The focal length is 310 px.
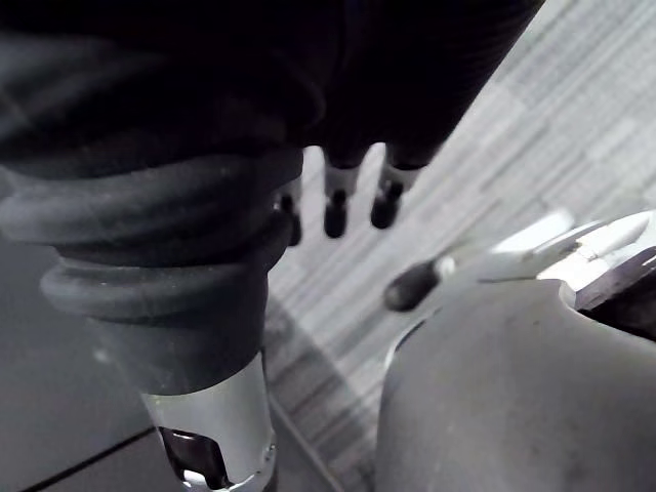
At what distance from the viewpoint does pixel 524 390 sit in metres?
0.113

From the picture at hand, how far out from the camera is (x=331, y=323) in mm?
616

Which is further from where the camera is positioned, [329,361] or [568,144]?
[329,361]

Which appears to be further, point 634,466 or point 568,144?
point 568,144

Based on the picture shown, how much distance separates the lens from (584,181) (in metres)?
0.482

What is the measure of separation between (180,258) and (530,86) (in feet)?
2.096

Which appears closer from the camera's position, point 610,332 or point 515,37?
point 515,37

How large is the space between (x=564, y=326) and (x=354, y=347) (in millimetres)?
499

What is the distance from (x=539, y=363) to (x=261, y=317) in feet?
0.360

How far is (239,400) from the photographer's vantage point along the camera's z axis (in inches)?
3.05

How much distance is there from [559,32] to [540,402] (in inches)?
24.88

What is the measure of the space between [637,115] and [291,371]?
72.5cm

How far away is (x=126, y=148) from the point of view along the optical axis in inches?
1.71

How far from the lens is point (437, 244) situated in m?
0.554

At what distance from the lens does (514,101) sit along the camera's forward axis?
1.672 ft

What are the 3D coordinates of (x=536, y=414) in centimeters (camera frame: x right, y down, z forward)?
(7.3, 5.3, 10.4)

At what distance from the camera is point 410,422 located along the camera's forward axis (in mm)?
135

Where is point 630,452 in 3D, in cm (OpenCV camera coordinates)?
(8.7, 5.5, 8.4)

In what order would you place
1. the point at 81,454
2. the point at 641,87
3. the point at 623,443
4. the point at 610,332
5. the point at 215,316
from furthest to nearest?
the point at 641,87
the point at 81,454
the point at 610,332
the point at 623,443
the point at 215,316

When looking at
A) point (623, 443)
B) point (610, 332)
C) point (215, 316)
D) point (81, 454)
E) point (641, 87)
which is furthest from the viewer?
point (641, 87)

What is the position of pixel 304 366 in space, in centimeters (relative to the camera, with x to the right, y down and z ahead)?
(-3.1, 22.5, 63.4)

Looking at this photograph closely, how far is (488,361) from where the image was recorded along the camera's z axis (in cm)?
13.4

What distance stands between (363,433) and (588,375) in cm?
57.6
